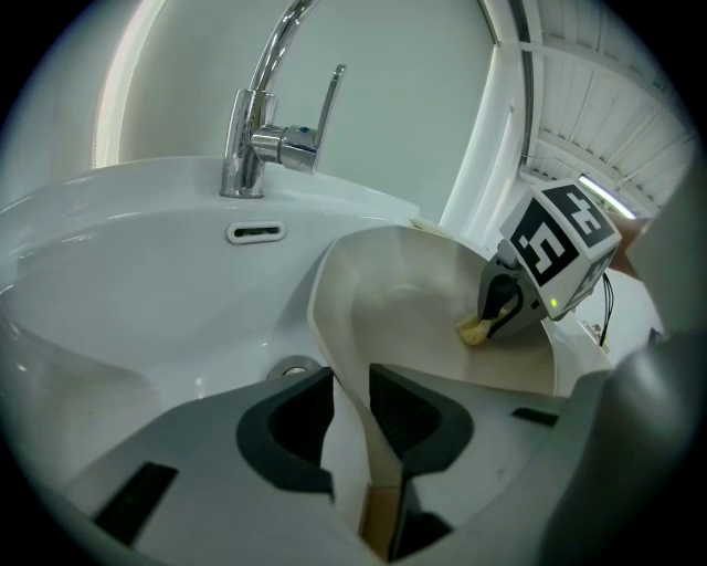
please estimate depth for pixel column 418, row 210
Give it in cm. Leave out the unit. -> 50.9
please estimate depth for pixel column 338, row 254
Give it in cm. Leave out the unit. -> 19.7
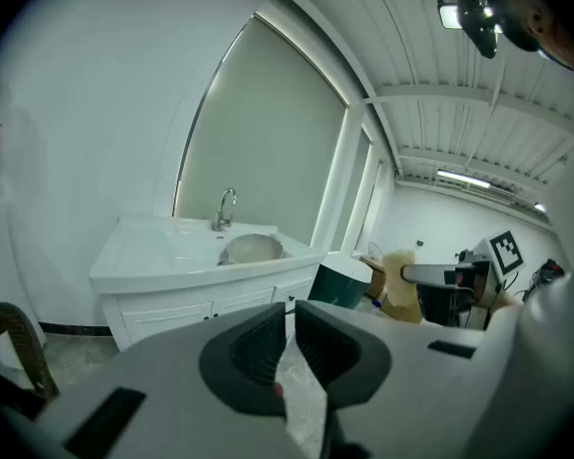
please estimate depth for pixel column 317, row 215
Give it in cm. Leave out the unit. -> 185.3
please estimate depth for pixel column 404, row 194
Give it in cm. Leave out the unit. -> 371.0
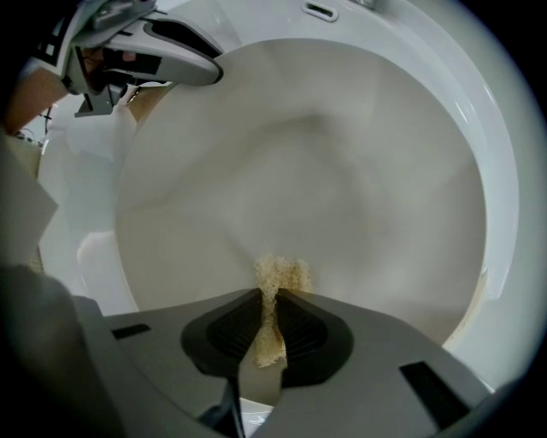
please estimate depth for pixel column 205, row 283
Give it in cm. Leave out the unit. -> 13.2
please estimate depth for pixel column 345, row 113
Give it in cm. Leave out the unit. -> 11.2
